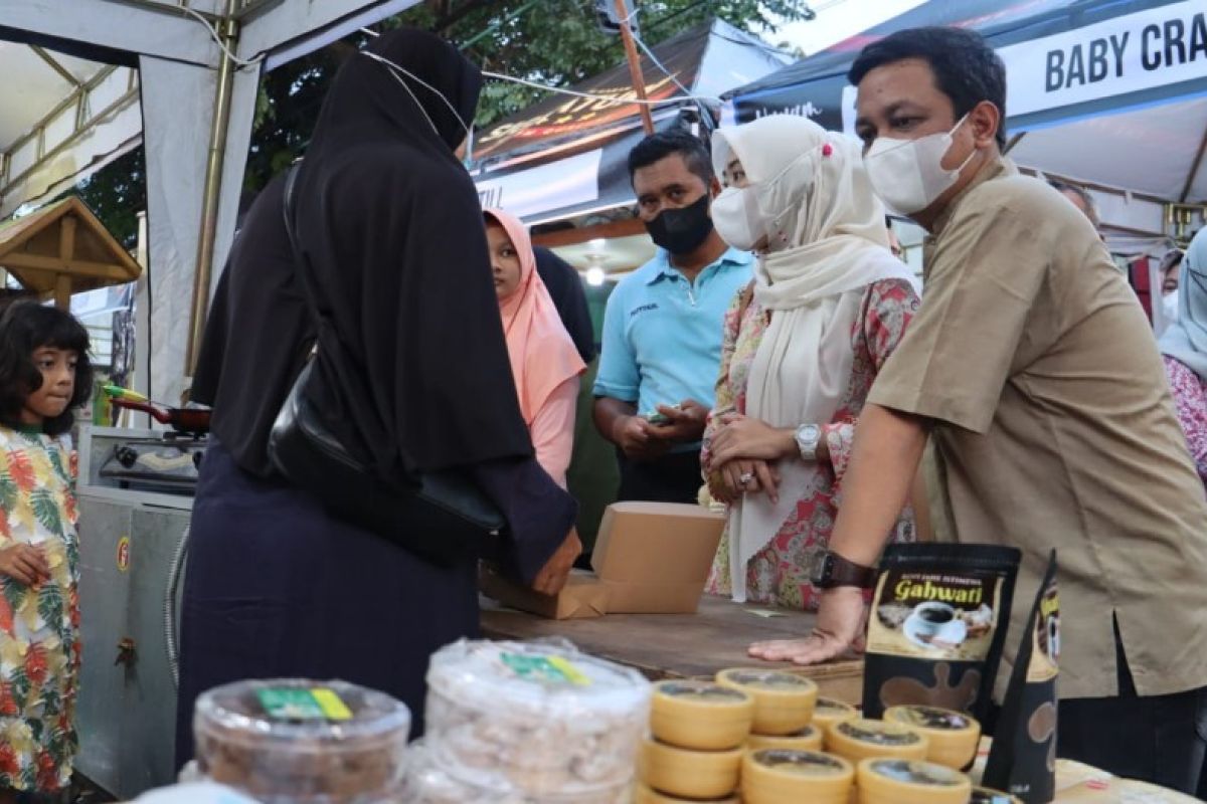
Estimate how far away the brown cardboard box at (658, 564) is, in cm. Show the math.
Opposite edges: (592, 554), (716, 554)
Actual span ≈ 20.3 cm
Span in the image = 716 - 592 = 124 px
Focal length ≈ 1050 px
Distance from the camera = focal length × actual span / span in the image = 1050 × 20.3 / 124 = 171.9 cm
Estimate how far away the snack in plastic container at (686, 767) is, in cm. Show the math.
Opposite edges: (641, 767), (740, 775)
Actual span ≈ 8.2 cm
Span in the image = √((740 - 641)² + (775 - 767)²) = 99 px
Distance from the camera = focal length × actual span / span in the image = 1050 × 8.2 / 99 = 87.0 cm
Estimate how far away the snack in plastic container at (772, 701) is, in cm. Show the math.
Opposite edges: (715, 681), (818, 689)
Actual span ≈ 9.4 cm
Span in the image = √((818 - 715)² + (689 - 681)²) = 103 px
Distance from the camera = focal length × actual span / span in the image = 1050 × 9.4 / 103 = 95.8 cm
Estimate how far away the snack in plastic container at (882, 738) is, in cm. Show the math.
Opposite edges: (824, 745), (925, 738)
Actual span ≈ 8.9 cm
Span in the image = √((925 - 824)² + (745 - 738)²) = 101 px
Distance from the camera = focal length × actual span / span in the image = 1050 × 8.9 / 101 = 92.5 cm
